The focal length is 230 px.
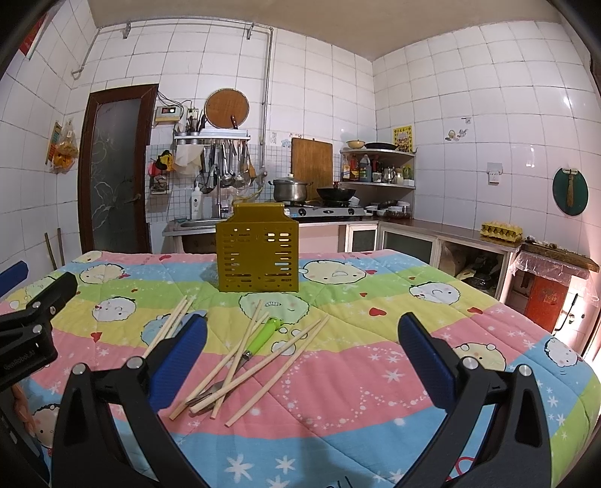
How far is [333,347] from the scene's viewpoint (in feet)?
0.854

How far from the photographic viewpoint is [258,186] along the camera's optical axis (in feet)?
5.935

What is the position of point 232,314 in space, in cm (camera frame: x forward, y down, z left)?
(33.0, 10.3, 10.5)

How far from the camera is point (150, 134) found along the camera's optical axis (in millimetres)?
1334

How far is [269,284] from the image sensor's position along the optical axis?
42.5 centimetres

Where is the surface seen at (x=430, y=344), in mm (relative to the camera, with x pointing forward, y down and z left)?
(77, 40, -52)

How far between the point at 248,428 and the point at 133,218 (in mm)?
1824

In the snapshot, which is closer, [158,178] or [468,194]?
[158,178]

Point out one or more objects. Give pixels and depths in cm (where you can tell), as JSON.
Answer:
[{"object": "green-handled utensil", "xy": [263, 334], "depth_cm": 28.1}, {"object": "egg tray", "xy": [502, 229]}, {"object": "red box", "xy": [545, 297]}]

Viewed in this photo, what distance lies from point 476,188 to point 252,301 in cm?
194.6

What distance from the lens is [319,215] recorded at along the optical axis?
1.574 meters

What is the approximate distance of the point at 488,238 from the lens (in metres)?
1.146

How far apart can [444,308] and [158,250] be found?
183.6 centimetres

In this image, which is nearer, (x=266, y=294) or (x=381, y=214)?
(x=266, y=294)

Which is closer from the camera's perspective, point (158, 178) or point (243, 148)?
point (158, 178)

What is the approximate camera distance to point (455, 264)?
1296 millimetres

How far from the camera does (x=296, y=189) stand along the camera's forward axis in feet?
5.165

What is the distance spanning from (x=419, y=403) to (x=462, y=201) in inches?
78.04
